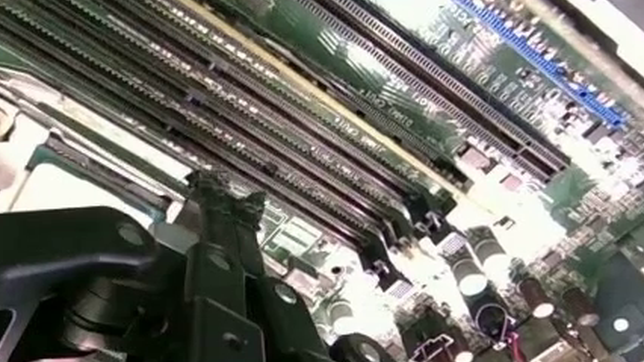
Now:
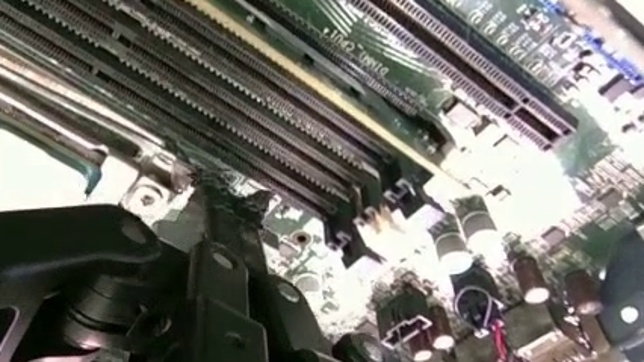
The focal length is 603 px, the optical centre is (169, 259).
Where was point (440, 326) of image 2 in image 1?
[459, 344]
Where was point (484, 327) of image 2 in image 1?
[501, 341]
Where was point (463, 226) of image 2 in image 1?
[476, 253]
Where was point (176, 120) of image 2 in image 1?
[234, 168]
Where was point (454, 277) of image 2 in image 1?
[470, 298]
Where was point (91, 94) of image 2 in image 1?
[160, 148]
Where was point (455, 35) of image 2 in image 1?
[469, 91]
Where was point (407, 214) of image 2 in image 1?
[436, 241]
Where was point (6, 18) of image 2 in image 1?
[95, 85]
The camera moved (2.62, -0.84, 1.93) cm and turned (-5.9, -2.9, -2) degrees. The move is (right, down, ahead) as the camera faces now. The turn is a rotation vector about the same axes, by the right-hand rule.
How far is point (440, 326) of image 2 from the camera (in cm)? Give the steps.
Match in image 1: (459, 344)
Lens distortion: small
Without the rotation = (459, 344) rotated by (5.9, 2.9, 2) degrees = (492, 293)
Parallax in x = 492 - 440 = 52 px
Pixels from centre = 492 - 169 = 323 px
Depth = (focal length × move right - pixels from centre × move ahead) / parallax = (603 × 2.62 - 323 × 1.93) / 52 = (1579.86 - 623.39) / 52 = 956.47 / 52 = 18.4 cm
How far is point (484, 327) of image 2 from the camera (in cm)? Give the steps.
Match in image 1: (501, 341)
Lens distortion: small
Without the rotation = (501, 341) rotated by (5.9, 2.9, 2) degrees = (536, 292)
Parallax in x = 536 - 484 = 52 px
Pixels from centre = 536 - 169 = 367 px
Depth = (focal length × move right - pixels from centre × move ahead) / parallax = (603 × 2.62 - 367 × 1.93) / 52 = (1579.86 - 708.31) / 52 = 871.55 / 52 = 16.8 cm
